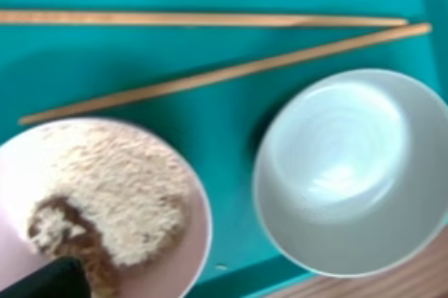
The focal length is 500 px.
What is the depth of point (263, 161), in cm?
27.0
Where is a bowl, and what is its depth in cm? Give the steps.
Position in the image: (359, 165)
Edge pixels: (359, 70), (359, 275)
Apparent size = 275 - 70 = 205 px
Real size ≈ 11.8 cm
Distance = focal length * real size / apparent size = 500 * 11.8 / 205 = 28.8 cm
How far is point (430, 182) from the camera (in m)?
0.30
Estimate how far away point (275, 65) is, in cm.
29.4
